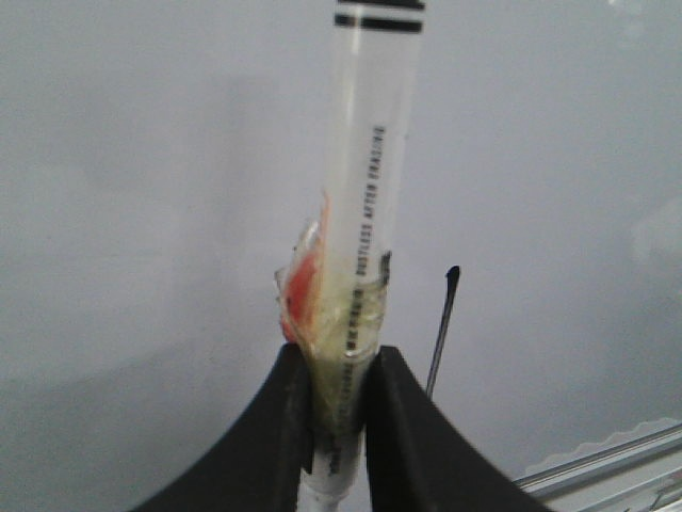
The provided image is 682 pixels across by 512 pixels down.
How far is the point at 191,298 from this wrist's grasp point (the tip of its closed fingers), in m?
0.077

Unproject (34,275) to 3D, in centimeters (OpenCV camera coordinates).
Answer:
(-8.7, 1.2, 15.0)

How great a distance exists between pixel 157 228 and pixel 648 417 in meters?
0.350

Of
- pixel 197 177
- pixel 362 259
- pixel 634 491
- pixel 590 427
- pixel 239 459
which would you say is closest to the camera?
pixel 239 459

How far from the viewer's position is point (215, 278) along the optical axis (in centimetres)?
17.5

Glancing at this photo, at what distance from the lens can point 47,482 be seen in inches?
6.98

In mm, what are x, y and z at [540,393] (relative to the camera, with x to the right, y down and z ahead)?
(109, 87, 291)

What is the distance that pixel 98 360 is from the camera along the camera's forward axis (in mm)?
169

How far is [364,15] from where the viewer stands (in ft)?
0.255

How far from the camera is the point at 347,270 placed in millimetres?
96

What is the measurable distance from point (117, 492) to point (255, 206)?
0.115 metres

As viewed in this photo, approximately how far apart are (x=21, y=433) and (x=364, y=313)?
134mm

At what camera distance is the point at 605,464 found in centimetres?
34.1

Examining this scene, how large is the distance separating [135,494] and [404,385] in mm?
148

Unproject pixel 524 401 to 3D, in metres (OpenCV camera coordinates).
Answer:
(0.099, 0.090, 0.286)

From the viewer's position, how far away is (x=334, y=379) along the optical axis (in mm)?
105

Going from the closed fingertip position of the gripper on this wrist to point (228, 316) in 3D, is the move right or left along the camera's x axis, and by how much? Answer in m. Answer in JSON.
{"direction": "left", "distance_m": 0.039}

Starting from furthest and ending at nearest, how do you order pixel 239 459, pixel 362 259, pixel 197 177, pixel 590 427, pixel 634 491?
pixel 634 491 > pixel 590 427 > pixel 197 177 > pixel 362 259 > pixel 239 459

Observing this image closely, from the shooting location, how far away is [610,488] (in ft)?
1.246

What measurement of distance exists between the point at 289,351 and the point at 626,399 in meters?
0.311

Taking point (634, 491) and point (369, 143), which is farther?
point (634, 491)

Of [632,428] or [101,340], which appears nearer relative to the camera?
[101,340]

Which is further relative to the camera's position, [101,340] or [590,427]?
[590,427]

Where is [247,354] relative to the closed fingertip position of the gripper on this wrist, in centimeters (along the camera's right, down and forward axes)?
(-3.4, 1.1, 7.6)

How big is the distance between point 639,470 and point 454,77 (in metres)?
0.362

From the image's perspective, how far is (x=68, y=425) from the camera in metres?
0.173

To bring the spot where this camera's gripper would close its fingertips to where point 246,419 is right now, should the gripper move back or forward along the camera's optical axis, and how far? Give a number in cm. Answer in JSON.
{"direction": "back", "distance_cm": 3.4}
